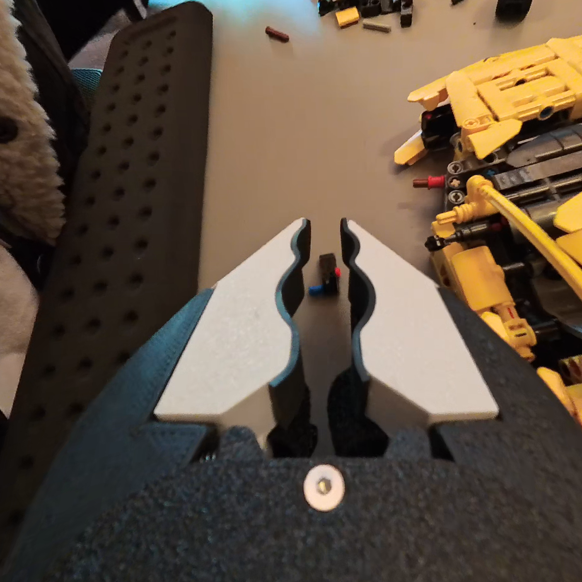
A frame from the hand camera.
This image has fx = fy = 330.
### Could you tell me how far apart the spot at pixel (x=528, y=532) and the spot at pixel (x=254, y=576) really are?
approx. 3.6 centimeters

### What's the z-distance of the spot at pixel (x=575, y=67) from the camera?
approx. 12.8 centimeters

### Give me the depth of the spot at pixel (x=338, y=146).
approx. 20.6 centimeters

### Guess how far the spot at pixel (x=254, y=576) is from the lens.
approx. 4.6 centimeters

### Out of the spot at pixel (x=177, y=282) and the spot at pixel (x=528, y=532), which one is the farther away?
the spot at pixel (x=177, y=282)

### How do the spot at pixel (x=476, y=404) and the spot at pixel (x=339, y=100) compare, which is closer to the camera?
the spot at pixel (x=476, y=404)

